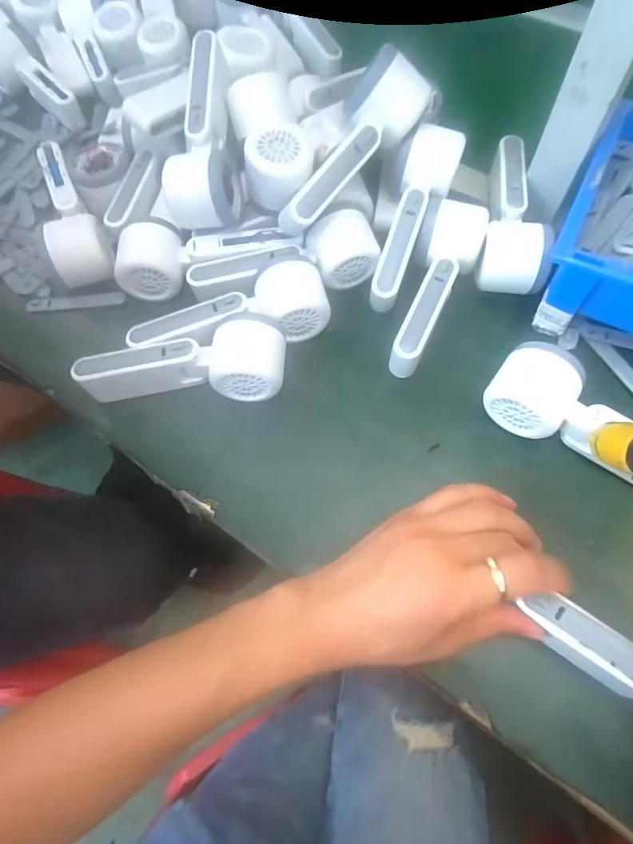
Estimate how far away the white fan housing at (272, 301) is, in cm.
41.3
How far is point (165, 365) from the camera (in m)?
0.373
